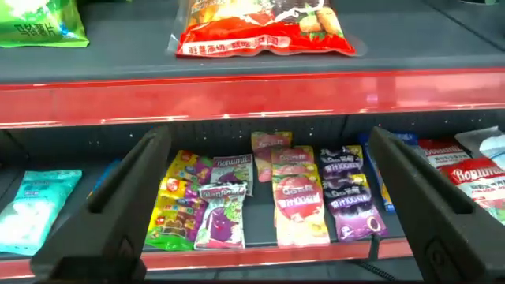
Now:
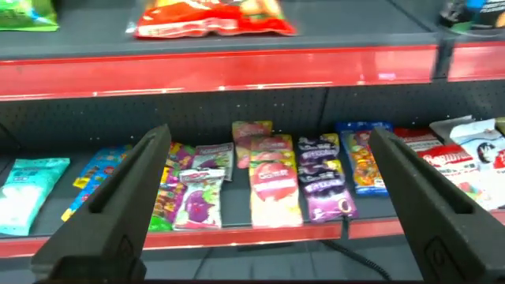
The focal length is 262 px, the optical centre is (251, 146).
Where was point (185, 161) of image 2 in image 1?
[202, 174]
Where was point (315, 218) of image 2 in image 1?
[343, 236]
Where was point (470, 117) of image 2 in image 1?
[497, 128]
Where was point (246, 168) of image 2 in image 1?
[268, 182]
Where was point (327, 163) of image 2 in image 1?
[351, 177]
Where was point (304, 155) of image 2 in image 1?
[327, 168]
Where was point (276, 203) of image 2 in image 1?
[302, 221]
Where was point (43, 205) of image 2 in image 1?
[55, 222]
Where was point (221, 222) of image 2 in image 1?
[244, 240]
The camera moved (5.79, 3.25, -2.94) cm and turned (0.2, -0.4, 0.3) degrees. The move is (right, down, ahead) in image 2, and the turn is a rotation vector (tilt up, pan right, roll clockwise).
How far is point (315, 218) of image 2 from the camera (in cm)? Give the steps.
In image 1: (343, 236)
Lens distortion: small
Without the rotation = (343, 236) rotated by (-0.2, 0.4, -0.3) degrees = (346, 237)
Shift in x = 346 - 315 = 31 px
Pixels from centre = 346 - 251 = 95 px
Depth = (focal length × move right - pixels from centre × move ahead) / shift = (262 × 5.79 - 95 × (-2.94)) / 31 = (1516.98 - (-279.3)) / 31 = 1796.28 / 31 = 57.9 cm
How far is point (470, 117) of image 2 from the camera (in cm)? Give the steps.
In image 1: (497, 128)
Lens distortion: small
Without the rotation = (497, 128) rotated by (-0.2, 0.4, -0.3) degrees = (500, 128)
Shift in x = 500 - 470 = 30 px
Pixels from centre = 500 - 251 = 249 px
Depth = (focal length × move right - pixels from centre × move ahead) / shift = (262 × 5.79 - 249 × (-2.94)) / 30 = (1516.98 - (-732.06)) / 30 = 2249.04 / 30 = 75.0 cm
